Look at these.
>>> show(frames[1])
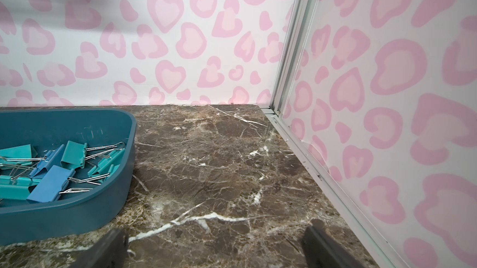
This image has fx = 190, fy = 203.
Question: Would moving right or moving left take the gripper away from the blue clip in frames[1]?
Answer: right

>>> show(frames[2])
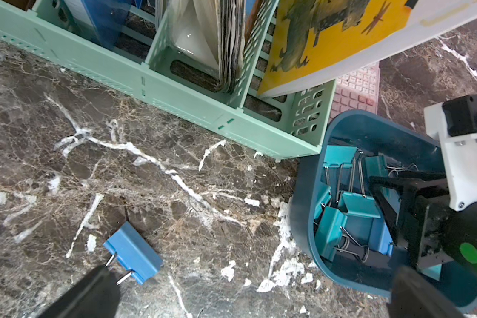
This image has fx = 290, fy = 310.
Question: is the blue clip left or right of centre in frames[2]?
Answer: left

